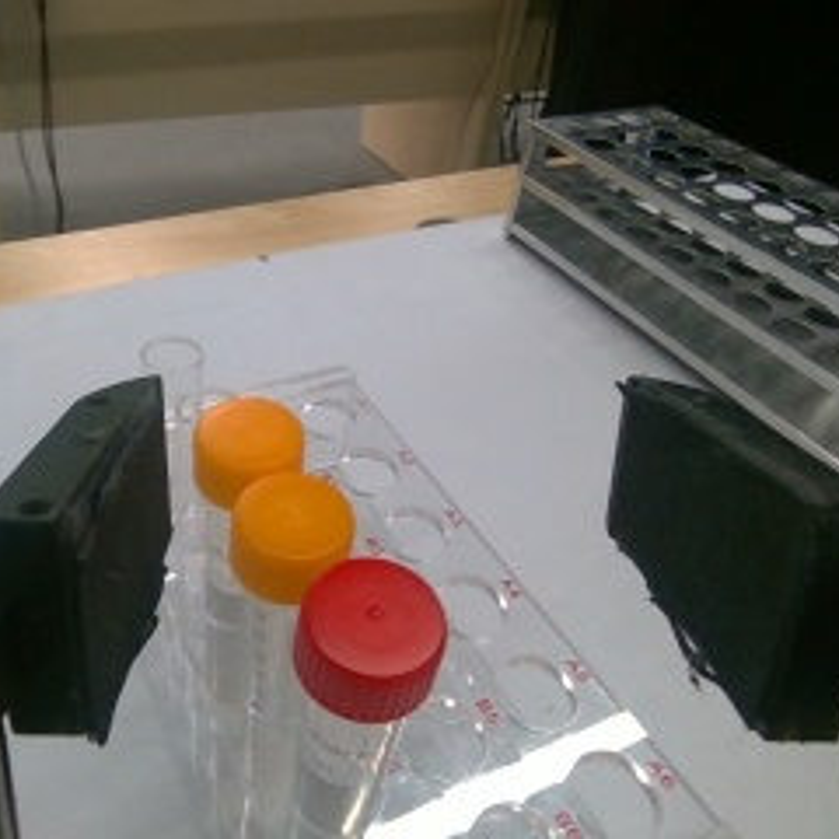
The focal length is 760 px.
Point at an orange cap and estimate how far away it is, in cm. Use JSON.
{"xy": [291, 515], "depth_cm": 12.4}
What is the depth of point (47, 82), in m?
1.340
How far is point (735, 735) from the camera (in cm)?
23.0
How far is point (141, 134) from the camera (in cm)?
231.1
